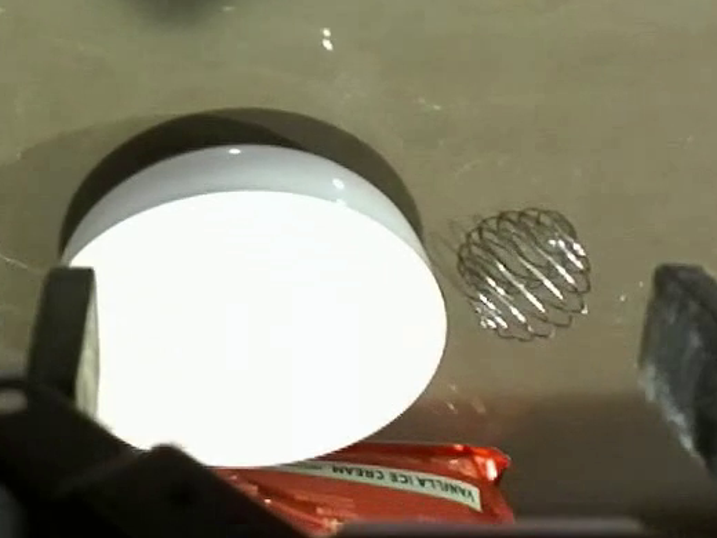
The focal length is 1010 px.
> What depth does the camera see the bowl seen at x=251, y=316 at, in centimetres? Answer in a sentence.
In this image, the depth of the bowl seen at x=251, y=316 is roughly 40.6 centimetres.
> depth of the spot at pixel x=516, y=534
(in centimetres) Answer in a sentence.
Seen from the camera, the spot at pixel x=516, y=534 lies at a depth of 10.4 centimetres.
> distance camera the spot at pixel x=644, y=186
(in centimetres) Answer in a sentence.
Seen from the camera, the spot at pixel x=644, y=186 lies at a depth of 47.3 centimetres.
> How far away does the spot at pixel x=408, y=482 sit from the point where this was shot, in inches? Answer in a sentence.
The spot at pixel x=408, y=482 is at a depth of 21.8 inches.
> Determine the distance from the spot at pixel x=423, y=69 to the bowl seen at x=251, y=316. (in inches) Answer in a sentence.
Measured point to point, the spot at pixel x=423, y=69 and the bowl seen at x=251, y=316 are 4.8 inches apart.
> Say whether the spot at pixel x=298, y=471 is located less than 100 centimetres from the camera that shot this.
Yes
